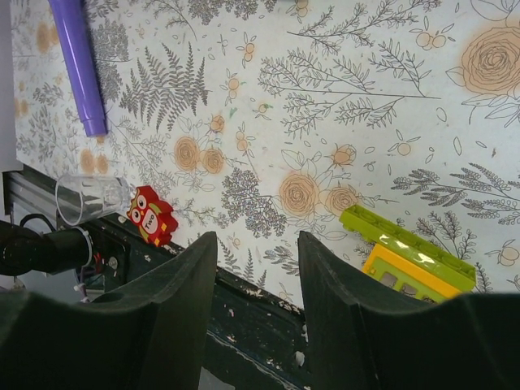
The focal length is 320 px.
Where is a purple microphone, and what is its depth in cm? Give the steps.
Pixel: (67, 18)
Endpoints: (67, 70), (92, 63)
Apparent span = √((92 − 67)² + (70 − 63)²) = 26 px
True span ≈ 3.3 cm
Depth = focal length × true span / apparent span = 320 × 3.3 / 26 = 40.6 cm
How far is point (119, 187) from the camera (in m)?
0.42
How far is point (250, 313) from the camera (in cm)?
35.0
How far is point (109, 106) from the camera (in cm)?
43.2
